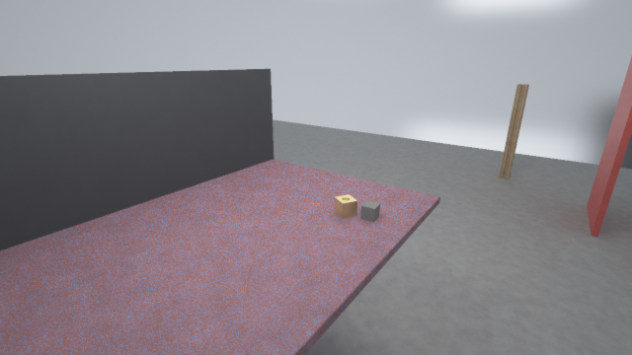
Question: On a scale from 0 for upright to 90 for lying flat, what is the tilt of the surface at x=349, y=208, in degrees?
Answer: 0

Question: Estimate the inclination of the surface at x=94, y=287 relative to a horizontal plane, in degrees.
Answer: 0

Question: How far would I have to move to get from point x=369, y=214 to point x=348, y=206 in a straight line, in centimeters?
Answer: 7.7

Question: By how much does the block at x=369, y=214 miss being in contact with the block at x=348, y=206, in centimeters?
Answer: 2.0

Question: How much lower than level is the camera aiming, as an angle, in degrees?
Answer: 19

